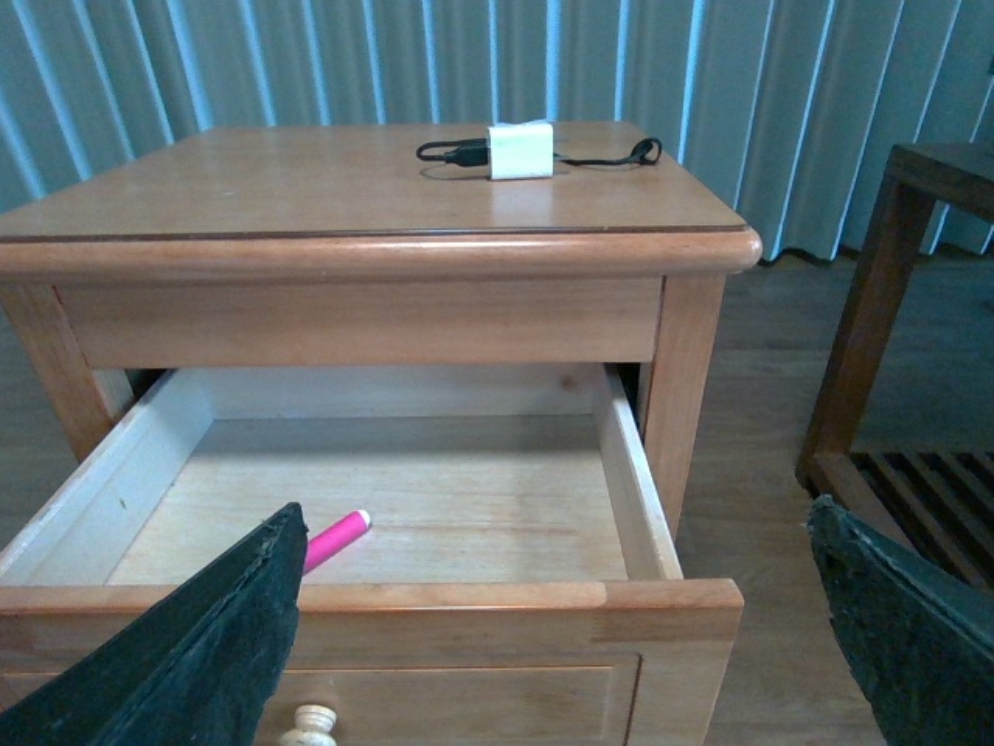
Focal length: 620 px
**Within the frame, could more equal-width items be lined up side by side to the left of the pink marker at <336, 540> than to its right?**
no

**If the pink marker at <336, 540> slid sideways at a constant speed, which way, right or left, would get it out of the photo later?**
right

